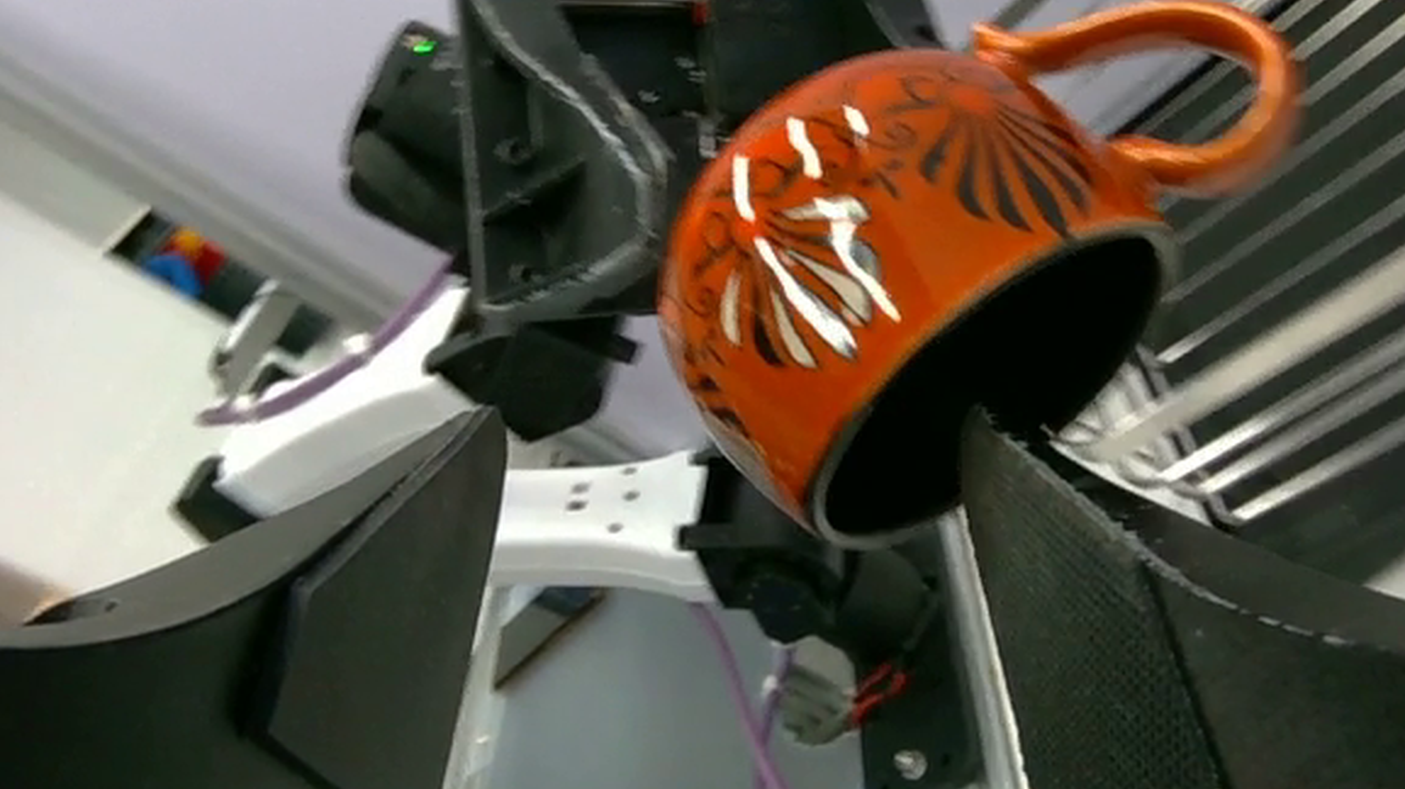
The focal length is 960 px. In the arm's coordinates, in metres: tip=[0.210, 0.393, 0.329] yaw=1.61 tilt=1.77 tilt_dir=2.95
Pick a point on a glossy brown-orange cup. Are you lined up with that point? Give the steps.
Glossy brown-orange cup: pixel (907, 249)
Where the gripper would land if it went straight down: (726, 405)
Error right in the picture ≈ 0.040 m
Error up in the picture ≈ -0.007 m, ignoring height (the point only appears above the landing spot because of the viewpoint)
Picture right, in the arm's axes = (cos(yaw), sin(yaw)) = (cos(1.61), sin(1.61)) = (-0.039, 0.999)
Picture up, in the arm's axes = (-sin(yaw), cos(yaw)) = (-0.999, -0.039)
Move = error right · picture right + error up · picture up = 0.040 · (-0.039, 0.999) + (-0.007) · (-0.999, -0.039) = (0.005, 0.040) m
Target = tip + move = (0.210, 0.393) + (0.005, 0.040) = (0.215, 0.433) m
Length of the move = √(0.005² + 0.040²) = 0.040 m
Lined up (within 0.02 m)? 0.040 ≥ 0.02, so no
